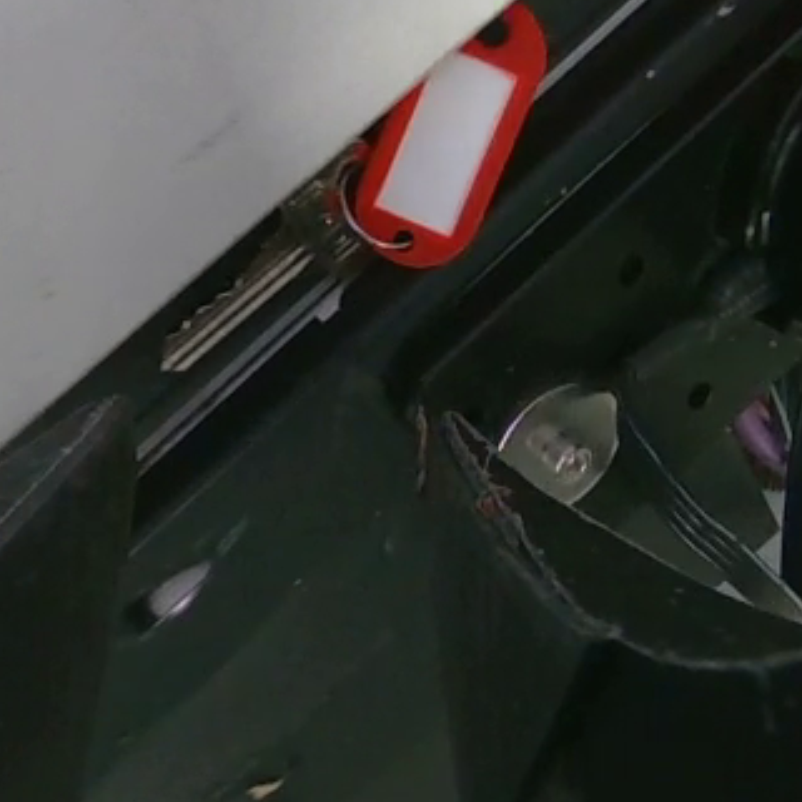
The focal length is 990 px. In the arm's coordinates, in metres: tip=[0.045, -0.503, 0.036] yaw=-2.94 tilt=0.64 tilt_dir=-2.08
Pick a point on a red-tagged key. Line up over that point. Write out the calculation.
Red-tagged key: at (444, 144)
Going straight down, the gripper lands at: (213, 352)
Offset right in the image ≈ 0.040 m
Offset up in the image ≈ 0.035 m
Image right, in the arm's axes = (cos(yaw), sin(yaw)) = (cos(-2.94), sin(-2.94)) = (-0.980, -0.200)
Image up, in the arm's axes = (-sin(yaw), cos(yaw)) = (0.200, -0.980)
Move = offset right × image right + offset up × image up = 0.040 × (-0.980, -0.200) + 0.035 × (0.200, -0.980) = (-0.032, -0.042) m
Goal = tip + move = (0.045, -0.503) + (-0.032, -0.042) = (0.013, -0.545) m
Distance to move = √((-0.032)² + (-0.042)²) = 0.053 m
Lined up before moving (within 0.02 m)? 0.053 ≥ 0.02, so no
